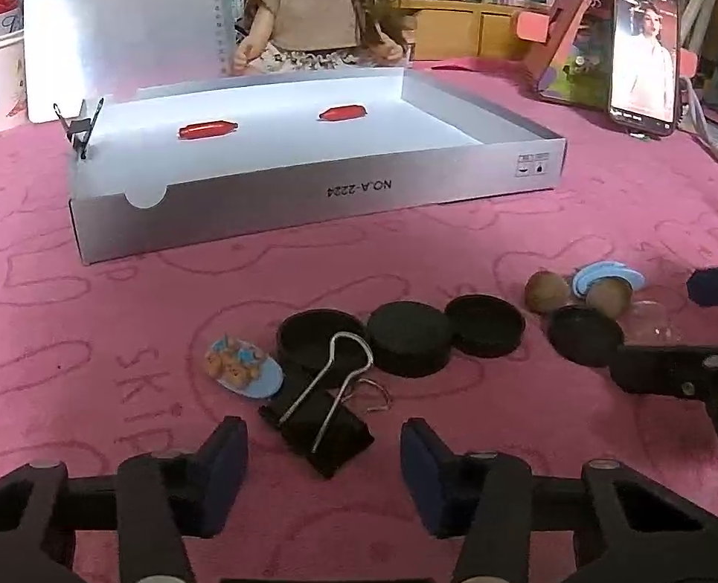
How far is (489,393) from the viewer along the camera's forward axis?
0.650ft

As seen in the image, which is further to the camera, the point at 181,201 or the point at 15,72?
the point at 15,72

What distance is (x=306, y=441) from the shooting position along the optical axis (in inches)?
6.60

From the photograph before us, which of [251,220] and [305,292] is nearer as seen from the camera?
[305,292]

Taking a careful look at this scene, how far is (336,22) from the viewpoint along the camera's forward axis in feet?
1.80

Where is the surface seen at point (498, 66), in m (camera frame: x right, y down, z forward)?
(0.193, -0.305, 0.697)

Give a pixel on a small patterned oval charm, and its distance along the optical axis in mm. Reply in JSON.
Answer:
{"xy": [242, 365], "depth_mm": 187}

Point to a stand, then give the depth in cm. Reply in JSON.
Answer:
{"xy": [575, 13], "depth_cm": 51.5}

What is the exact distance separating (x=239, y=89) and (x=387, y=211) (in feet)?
0.75

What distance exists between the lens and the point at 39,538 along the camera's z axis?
0.06 meters

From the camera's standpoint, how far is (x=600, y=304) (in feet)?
0.77

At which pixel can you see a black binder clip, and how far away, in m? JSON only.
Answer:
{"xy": [320, 424], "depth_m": 0.169}

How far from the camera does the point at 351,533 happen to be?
0.15 metres

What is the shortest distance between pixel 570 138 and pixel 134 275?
1.288 ft

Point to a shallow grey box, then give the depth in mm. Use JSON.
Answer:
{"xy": [330, 191], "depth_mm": 290}

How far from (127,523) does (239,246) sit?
211 millimetres

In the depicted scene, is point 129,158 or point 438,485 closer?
point 438,485

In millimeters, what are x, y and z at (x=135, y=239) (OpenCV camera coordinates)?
(-110, -26, 257)

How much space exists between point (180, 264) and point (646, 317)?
0.734ft

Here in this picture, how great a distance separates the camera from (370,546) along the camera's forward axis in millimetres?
145

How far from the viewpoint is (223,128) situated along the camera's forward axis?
408 millimetres
